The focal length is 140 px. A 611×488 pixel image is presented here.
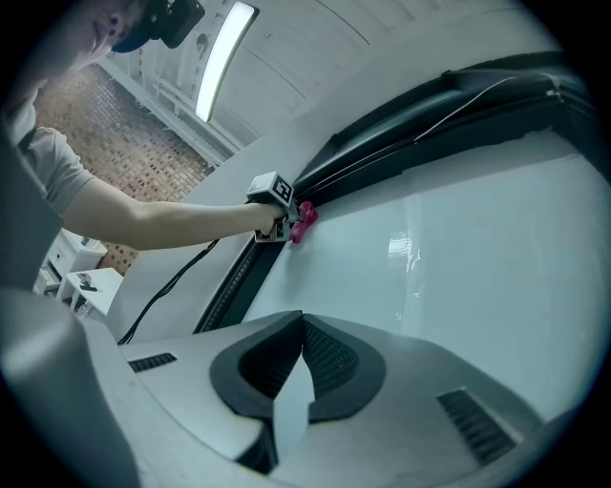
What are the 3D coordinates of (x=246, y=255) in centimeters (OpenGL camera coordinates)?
(-17.6, -4.8, -43.1)

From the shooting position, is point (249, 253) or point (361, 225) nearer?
point (361, 225)

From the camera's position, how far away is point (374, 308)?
0.550ft

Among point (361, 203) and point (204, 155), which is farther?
point (204, 155)

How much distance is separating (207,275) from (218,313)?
12.8 cm

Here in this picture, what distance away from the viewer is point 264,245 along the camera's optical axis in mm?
464

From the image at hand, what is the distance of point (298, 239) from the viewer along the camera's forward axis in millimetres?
431

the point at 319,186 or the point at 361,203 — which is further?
the point at 319,186

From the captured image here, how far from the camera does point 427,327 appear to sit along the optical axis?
109 millimetres

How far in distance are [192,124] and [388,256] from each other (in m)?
2.371

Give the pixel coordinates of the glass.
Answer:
(459, 256)

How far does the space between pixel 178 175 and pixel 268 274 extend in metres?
1.860

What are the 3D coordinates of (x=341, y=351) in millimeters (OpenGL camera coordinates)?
(20, -58, -63)

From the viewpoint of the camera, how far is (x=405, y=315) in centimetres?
13.5

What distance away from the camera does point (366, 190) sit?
1.190 feet

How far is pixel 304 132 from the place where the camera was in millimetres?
807

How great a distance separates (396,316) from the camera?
0.141m

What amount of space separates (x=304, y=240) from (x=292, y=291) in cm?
16.4
